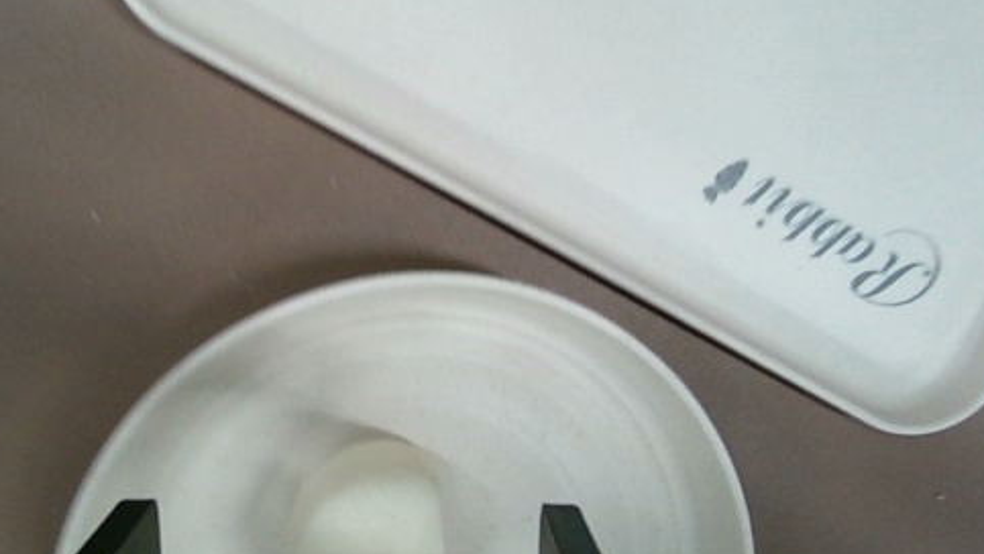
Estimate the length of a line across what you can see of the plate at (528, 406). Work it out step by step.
Actual size ≈ 18.6 cm
Edge pixels: (69, 517), (743, 498)
Size in pixels = sqrt((743 - 69)^2 + (517 - 498)^2) = 674 px
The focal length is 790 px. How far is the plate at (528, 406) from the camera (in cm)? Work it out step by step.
Distance = focal length * actual size / size in pixels = 790 * 18.6 / 674 = 21.8 cm
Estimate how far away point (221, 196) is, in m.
0.220
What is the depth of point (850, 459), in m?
0.259
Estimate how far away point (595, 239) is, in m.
0.236
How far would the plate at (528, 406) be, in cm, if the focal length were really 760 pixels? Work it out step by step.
Distance = focal length * actual size / size in pixels = 760 * 18.6 / 674 = 21.0 cm
